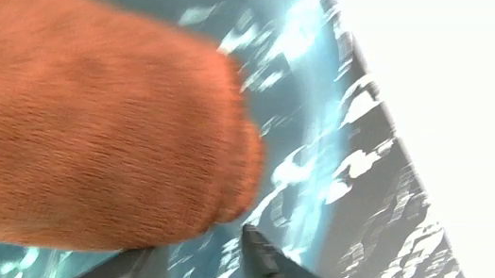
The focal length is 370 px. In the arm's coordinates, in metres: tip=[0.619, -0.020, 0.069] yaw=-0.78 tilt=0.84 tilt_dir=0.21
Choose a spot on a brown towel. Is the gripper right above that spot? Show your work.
Brown towel: at (75, 124)
Spot straight below the gripper: (152, 203)
Error right in the image ≈ -0.049 m
Error up in the image ≈ 0.043 m
Image right, in the arm's axes = (cos(yaw), sin(yaw)) = (cos(-0.78), sin(-0.78)) = (0.711, -0.703)
Image up, in the arm's axes = (-sin(yaw), cos(yaw)) = (0.703, 0.711)
Move = error right × image right + error up × image up = -0.049 × (0.711, -0.703) + 0.043 × (0.703, 0.711) = (-0.005, 0.065) m
Goal = tip + move = (0.619, -0.020) + (-0.005, 0.065) = (0.614, 0.045) m
Distance to move = √((-0.005)² + 0.065²) = 0.065 m
Lined up (within 0.02 m)? 0.065 ≥ 0.02, so no
